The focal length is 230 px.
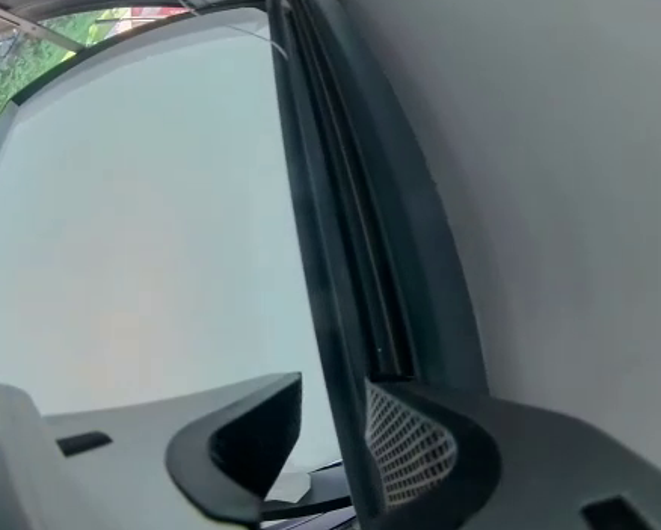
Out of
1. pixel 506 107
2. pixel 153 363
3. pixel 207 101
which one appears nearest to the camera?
pixel 506 107

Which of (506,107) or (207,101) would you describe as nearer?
(506,107)

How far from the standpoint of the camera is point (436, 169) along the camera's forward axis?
224 mm

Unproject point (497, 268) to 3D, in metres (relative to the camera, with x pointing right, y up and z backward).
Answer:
(0.152, -0.003, -0.182)

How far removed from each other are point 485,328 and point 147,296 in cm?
35.2

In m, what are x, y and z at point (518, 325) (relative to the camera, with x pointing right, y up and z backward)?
(0.167, -0.055, -0.167)

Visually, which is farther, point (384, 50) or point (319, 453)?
point (384, 50)

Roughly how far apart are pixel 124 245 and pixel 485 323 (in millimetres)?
403

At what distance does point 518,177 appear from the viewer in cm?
15.5

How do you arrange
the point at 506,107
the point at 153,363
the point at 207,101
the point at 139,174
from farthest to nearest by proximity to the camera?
the point at 207,101 > the point at 139,174 > the point at 153,363 > the point at 506,107

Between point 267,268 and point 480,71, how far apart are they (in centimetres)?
29.9

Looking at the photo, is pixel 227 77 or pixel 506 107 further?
pixel 227 77

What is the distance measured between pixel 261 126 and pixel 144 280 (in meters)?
0.247

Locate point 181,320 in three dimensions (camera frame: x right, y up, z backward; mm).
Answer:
(-156, -59, -214)

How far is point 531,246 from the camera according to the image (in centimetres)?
15.3

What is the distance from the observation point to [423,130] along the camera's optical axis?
22.9cm

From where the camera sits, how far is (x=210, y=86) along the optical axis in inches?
11.25

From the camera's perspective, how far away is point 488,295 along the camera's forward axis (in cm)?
19.0

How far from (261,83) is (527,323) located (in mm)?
463

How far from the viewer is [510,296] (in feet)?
0.565

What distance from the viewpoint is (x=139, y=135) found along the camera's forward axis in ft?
0.826

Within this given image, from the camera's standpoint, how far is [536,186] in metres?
0.142

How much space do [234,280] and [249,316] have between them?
0.137ft
